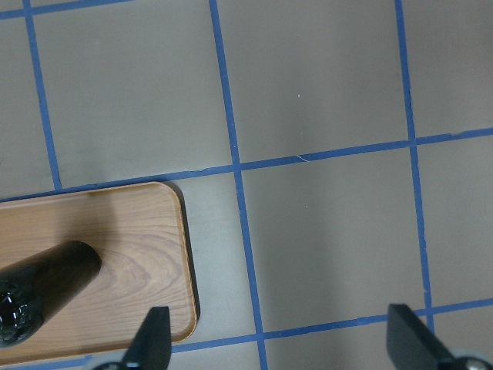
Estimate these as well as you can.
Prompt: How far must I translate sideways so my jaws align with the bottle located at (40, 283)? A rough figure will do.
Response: For the bottle located at (40, 283): 8 in to the left.

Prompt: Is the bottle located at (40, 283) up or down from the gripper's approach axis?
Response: To aim directly at the bottle located at (40, 283), the end effector must shift, in its own frame, down.

